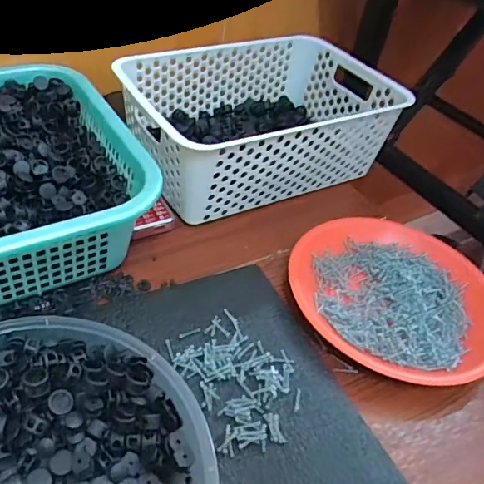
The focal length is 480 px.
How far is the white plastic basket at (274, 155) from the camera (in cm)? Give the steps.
Edges: (156, 163), (410, 90)
True span ≈ 32.7 cm
Span in the image = √((410 − 156)² + (163 − 90)²) = 264 px
Depth = focal length × true span ÷ span in the image = 480 × 32.7 ÷ 264 = 59.5 cm
